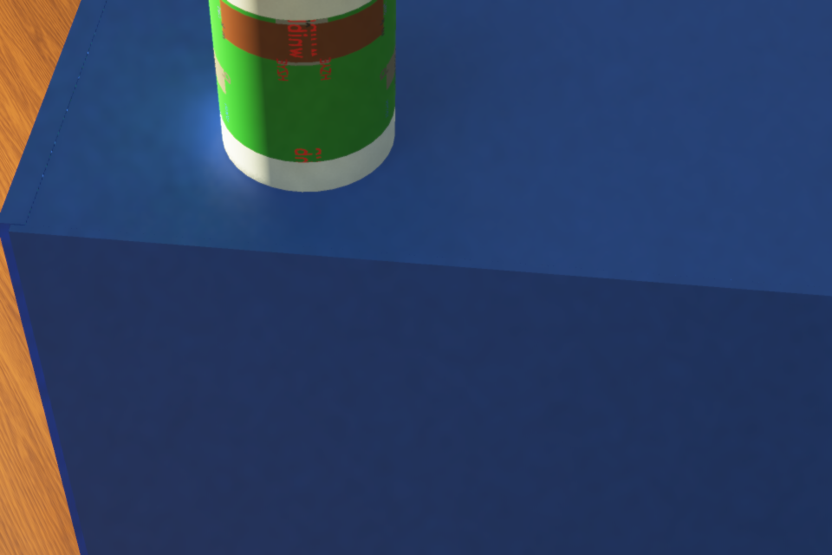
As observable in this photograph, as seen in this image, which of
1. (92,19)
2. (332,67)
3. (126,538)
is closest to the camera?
(332,67)

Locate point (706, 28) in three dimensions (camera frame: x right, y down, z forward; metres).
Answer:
(0.121, -0.103, 0.666)

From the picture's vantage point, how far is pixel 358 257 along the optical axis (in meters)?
0.575

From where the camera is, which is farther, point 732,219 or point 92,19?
point 92,19

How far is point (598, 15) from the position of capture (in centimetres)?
67.1

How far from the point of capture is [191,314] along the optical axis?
0.606 meters

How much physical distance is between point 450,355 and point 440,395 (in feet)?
0.081

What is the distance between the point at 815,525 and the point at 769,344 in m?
0.117

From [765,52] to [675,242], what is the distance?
4.67 inches

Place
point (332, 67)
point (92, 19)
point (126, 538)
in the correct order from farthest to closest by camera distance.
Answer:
point (126, 538), point (92, 19), point (332, 67)

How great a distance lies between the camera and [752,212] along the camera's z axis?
0.593 metres

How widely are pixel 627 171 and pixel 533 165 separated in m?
0.035

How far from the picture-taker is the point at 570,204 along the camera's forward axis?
59.5cm

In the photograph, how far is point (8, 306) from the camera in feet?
3.994

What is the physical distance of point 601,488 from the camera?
2.173ft

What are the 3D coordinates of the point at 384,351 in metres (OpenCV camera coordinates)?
(-0.012, 0.028, 0.611)

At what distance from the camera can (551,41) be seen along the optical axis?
65.9 cm

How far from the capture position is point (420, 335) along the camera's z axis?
1.975ft

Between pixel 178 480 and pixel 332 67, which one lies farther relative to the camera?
pixel 178 480

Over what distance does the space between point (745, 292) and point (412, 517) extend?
0.196 m

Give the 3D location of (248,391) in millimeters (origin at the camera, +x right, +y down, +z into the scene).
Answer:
(-66, 45, 637)

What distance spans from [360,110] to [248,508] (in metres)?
0.207

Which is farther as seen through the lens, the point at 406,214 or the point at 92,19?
the point at 92,19
